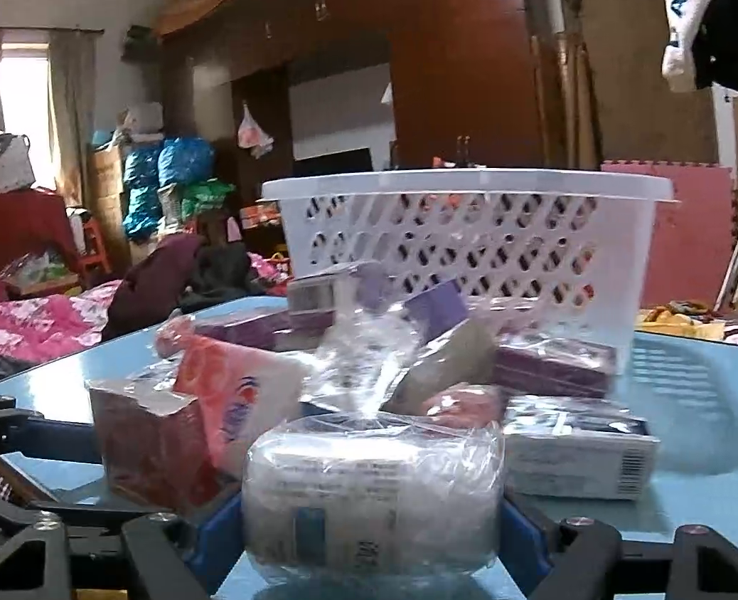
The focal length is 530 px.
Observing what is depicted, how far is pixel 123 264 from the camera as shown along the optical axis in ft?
11.507

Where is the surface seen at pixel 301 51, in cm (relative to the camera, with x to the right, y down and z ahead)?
(-39.7, -149.9, 292.4)

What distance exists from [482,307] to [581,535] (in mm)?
250

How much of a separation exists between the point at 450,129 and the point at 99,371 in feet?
8.029

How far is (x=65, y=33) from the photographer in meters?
3.246

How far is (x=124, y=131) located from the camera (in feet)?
11.297

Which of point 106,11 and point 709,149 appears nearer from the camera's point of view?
point 709,149

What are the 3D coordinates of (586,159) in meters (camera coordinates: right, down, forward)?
(1.131, -0.761, 2.559)

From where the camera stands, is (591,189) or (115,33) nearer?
(591,189)

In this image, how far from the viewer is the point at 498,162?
2.471 meters

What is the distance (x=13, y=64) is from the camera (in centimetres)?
297.4

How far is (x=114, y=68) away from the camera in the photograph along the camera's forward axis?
3.615 metres

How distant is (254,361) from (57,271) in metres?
3.173

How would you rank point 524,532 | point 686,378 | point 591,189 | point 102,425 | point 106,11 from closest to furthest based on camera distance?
point 524,532, point 102,425, point 591,189, point 686,378, point 106,11

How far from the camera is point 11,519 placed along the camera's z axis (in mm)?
114

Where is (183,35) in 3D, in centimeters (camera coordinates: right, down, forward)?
(-133.7, -197.3, 338.9)

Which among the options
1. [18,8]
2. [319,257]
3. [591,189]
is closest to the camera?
[591,189]

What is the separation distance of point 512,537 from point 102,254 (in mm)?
3927

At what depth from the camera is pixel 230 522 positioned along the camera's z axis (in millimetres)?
108

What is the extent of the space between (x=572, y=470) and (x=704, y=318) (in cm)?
164.3

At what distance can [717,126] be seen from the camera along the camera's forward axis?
7.523 ft

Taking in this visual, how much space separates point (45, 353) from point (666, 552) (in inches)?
63.62

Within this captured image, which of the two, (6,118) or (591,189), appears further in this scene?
(6,118)
